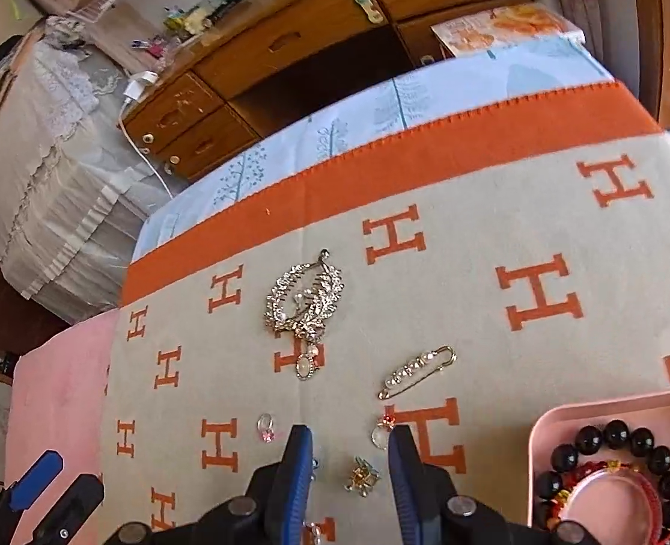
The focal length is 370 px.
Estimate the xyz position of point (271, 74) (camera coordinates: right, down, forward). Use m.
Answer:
(-0.168, -0.530, 0.862)

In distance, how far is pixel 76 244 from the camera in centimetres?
129.6

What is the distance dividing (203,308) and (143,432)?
151mm

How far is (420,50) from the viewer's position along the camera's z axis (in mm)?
765

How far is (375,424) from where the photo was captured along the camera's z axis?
211 mm

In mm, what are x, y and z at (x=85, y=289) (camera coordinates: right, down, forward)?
(-1264, 27, 1560)

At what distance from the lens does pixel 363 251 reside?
0.280 meters

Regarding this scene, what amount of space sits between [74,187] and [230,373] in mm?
1200

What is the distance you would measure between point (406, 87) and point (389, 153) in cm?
11.1

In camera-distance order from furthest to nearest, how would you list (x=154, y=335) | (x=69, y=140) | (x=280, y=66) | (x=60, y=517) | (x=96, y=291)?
(x=96, y=291), (x=69, y=140), (x=280, y=66), (x=154, y=335), (x=60, y=517)

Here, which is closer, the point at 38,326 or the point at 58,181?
the point at 58,181

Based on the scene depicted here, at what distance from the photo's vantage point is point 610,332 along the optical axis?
0.162 meters

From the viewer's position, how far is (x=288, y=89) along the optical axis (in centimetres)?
95.8

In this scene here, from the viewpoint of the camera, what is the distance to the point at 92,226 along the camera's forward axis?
121.8 centimetres

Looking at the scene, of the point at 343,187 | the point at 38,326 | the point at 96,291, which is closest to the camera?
the point at 343,187

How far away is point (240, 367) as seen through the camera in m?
0.292

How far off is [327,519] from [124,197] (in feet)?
4.073

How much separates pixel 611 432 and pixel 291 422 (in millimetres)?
205

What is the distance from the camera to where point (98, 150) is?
1017 millimetres

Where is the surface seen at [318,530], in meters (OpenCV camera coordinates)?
(-0.012, 0.161, 0.191)

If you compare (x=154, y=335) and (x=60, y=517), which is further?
(x=154, y=335)

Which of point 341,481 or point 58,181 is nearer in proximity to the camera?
point 341,481

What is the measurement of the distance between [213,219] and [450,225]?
11.37 inches
